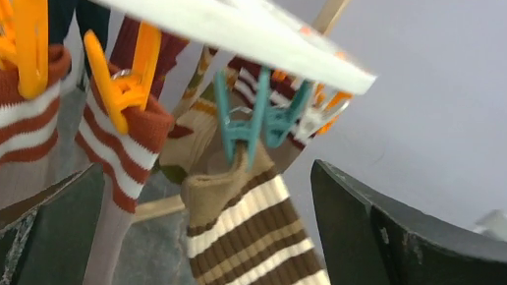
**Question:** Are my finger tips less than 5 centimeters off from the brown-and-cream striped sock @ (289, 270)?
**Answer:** Nope.

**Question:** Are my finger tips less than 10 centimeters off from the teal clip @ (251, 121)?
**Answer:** Yep.

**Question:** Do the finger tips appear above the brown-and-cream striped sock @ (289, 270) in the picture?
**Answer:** Yep.

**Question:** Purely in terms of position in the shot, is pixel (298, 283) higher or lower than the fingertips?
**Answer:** Lower.

